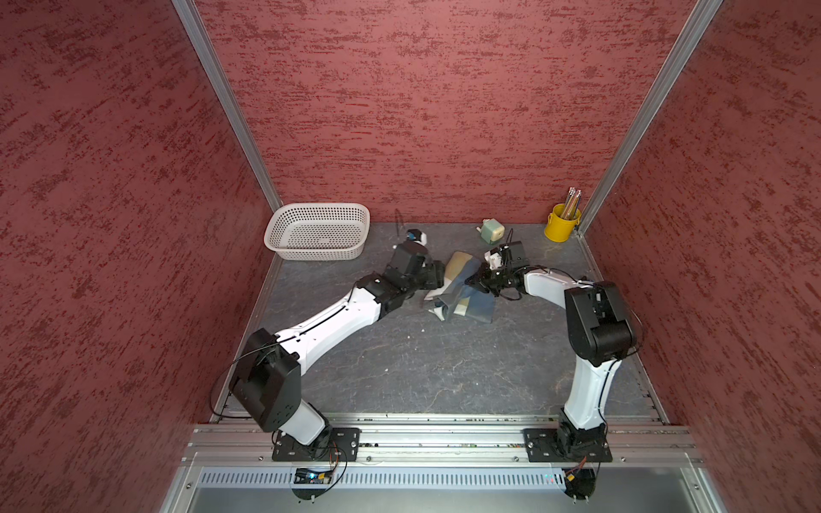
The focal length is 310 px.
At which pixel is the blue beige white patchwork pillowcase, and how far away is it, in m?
(454, 296), 0.935 m
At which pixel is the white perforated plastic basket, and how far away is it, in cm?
(333, 230), 121.1 cm
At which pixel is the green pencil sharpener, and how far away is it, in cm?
(491, 231), 112.3 cm
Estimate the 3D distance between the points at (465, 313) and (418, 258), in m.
0.410
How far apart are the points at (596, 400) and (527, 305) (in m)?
0.429
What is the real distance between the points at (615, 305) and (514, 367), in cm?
41.0
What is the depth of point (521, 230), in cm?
123.0
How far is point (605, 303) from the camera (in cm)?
58.7
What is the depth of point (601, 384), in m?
0.583
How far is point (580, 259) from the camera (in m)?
1.143
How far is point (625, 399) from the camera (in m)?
0.833
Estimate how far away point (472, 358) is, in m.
0.897
